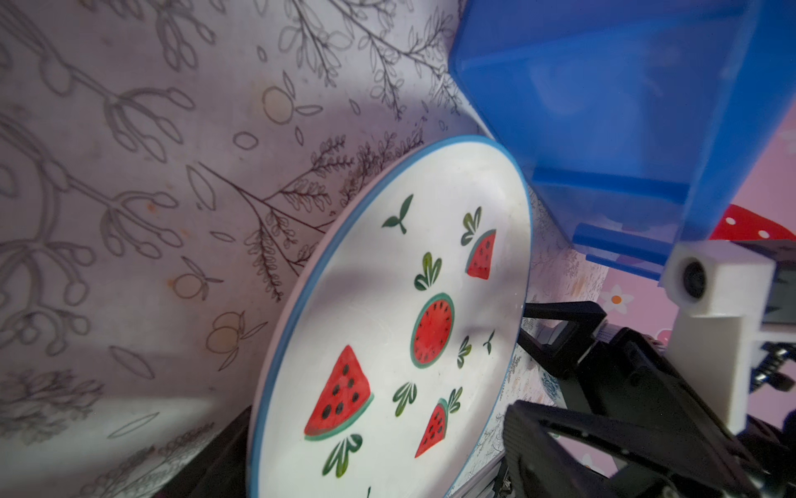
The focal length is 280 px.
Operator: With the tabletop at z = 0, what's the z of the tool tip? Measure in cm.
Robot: 3.9
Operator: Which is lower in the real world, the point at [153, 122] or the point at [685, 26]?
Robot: point at [153, 122]
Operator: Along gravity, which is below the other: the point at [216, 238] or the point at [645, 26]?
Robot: point at [216, 238]
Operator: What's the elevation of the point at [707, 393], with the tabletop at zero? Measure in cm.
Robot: 12.2
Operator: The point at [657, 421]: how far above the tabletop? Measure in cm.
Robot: 10.8
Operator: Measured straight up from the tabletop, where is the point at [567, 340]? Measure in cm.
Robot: 5.0
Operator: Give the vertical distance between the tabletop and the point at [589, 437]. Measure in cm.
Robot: 8.6
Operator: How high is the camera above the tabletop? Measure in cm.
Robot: 9.0
